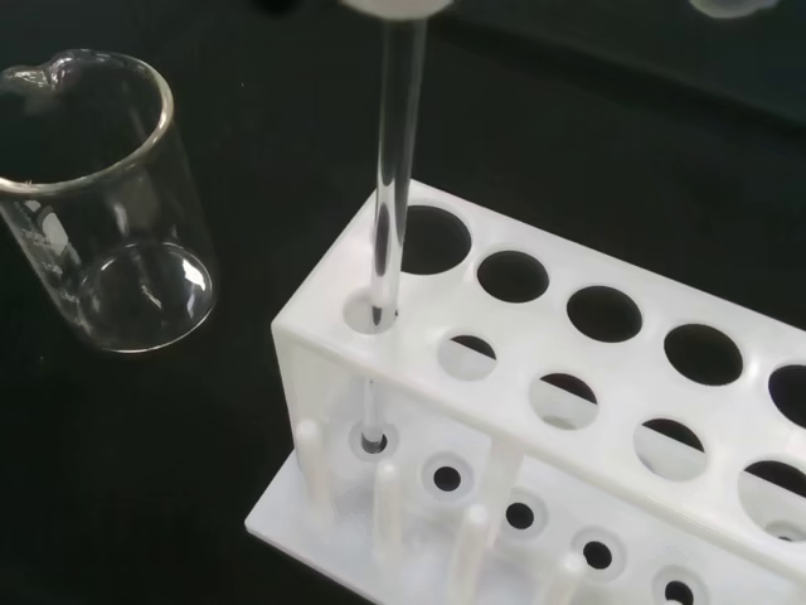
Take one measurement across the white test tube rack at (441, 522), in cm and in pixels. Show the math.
True size ≈ 14.0 cm
Opposite edges: (286, 393), (768, 393)
Apparent size = 768 - 286 = 482 px
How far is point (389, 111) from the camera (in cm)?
16.2
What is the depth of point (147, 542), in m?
0.267
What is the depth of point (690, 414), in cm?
20.1
